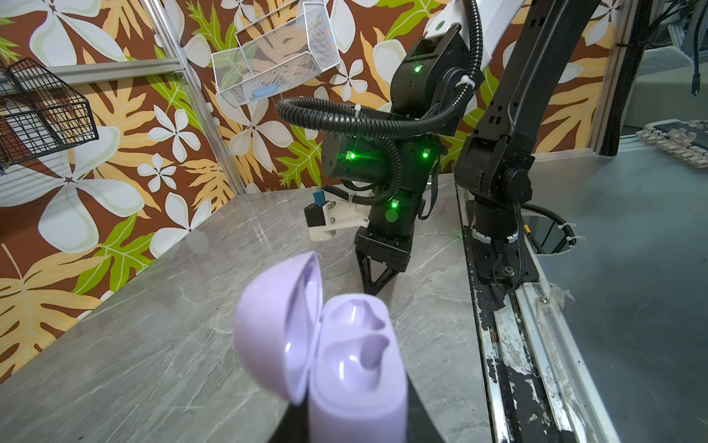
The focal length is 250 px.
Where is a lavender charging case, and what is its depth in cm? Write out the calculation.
Pixel: (325, 353)
Edges: (287, 399), (386, 308)
Apparent size = √((386 - 287)² + (399 - 308)²) = 134 px
True size ≈ 3.6 cm
Depth = focal length · true size / apparent size = 250 · 3.6 / 134 = 6.7 cm
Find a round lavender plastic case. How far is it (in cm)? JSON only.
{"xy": [276, 312], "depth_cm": 5.9}
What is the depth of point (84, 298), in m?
0.521
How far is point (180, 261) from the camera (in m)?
0.582
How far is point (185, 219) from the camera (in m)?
0.734
